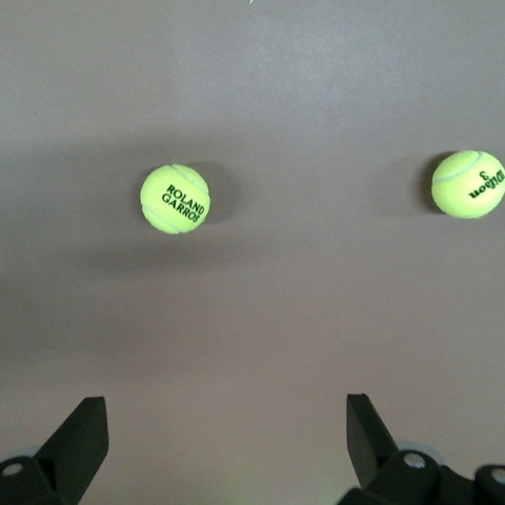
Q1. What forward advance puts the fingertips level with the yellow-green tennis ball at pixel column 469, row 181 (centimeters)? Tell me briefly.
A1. Looks like 23.3 cm.

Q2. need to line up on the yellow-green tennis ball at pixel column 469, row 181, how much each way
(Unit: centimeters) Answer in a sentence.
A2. Move 21.9 cm to the right and 10.3 cm up to align with the yellow-green tennis ball at pixel column 469, row 181.

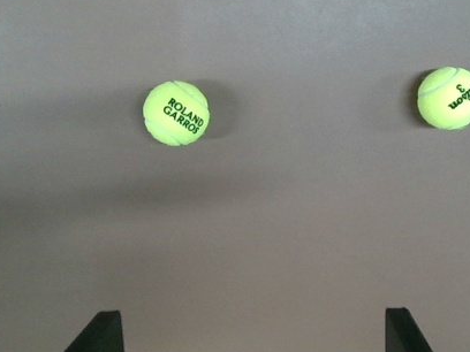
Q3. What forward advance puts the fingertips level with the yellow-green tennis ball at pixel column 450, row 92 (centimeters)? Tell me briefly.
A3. Looks like 30.8 cm.

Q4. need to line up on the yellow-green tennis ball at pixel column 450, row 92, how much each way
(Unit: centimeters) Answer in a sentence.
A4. Move 18.7 cm to the right and 8.9 cm up to align with the yellow-green tennis ball at pixel column 450, row 92.

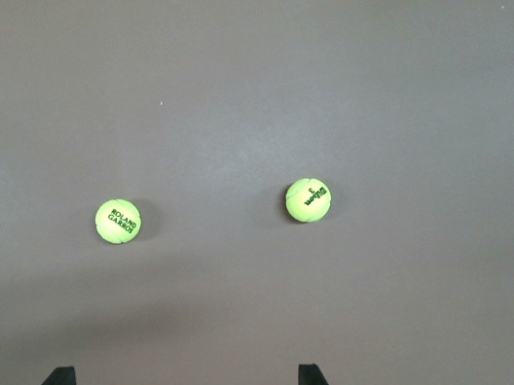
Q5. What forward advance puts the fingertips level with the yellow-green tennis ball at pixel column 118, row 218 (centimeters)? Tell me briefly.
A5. Looks like 39.9 cm.

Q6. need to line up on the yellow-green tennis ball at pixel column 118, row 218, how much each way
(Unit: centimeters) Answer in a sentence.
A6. Move 12.4 cm to the left and 3.8 cm up to align with the yellow-green tennis ball at pixel column 118, row 218.

